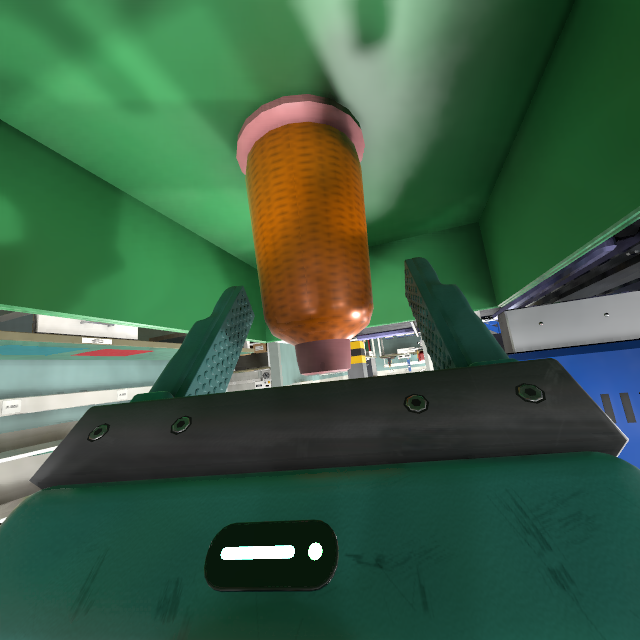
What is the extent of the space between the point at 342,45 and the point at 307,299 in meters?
0.092

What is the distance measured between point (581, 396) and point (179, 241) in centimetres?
22.2

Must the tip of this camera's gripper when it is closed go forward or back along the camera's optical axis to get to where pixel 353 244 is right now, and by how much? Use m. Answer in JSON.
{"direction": "back", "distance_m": 0.028}

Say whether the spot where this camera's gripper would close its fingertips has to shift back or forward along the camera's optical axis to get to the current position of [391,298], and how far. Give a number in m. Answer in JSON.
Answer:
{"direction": "forward", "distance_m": 0.121}

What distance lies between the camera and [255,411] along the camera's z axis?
0.064 metres

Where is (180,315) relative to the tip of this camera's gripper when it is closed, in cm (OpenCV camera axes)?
(-9.5, 1.3, 4.5)

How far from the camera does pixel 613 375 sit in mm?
272

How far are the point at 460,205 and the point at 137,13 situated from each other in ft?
0.702

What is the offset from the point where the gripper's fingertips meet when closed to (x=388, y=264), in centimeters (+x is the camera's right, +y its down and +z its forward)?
(6.2, -3.7, 12.6)

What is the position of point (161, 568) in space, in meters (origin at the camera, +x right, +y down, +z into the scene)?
(-0.023, 0.036, 0.043)

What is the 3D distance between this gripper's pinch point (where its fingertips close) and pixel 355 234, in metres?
0.036

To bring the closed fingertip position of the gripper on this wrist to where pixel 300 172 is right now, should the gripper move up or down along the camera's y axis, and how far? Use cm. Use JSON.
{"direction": "up", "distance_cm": 4.5}

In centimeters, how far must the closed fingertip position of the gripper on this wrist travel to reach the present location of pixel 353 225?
3.8

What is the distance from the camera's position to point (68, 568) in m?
0.045

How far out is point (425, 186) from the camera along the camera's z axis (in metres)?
0.198

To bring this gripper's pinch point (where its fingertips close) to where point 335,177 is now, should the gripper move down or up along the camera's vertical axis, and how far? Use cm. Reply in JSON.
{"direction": "up", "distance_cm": 4.4}

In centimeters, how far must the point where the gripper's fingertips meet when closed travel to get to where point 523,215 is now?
12.3

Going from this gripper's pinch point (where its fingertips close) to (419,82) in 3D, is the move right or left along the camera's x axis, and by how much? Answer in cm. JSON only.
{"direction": "right", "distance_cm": 4.0}

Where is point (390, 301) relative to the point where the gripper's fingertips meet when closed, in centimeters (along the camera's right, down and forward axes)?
(6.3, -0.1, 12.1)

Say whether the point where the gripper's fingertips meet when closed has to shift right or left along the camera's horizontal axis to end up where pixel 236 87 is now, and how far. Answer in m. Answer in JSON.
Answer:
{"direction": "left", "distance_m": 0.035}
